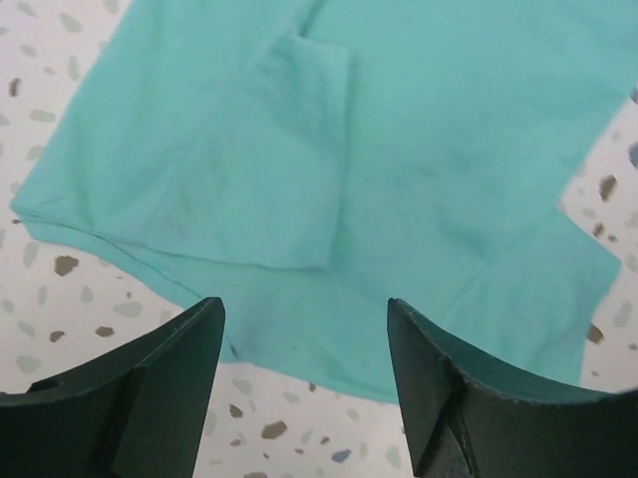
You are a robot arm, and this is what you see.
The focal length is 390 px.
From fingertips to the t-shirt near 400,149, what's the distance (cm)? ~17.4 cm
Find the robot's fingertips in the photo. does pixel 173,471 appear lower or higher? lower
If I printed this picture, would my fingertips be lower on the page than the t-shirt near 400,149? yes
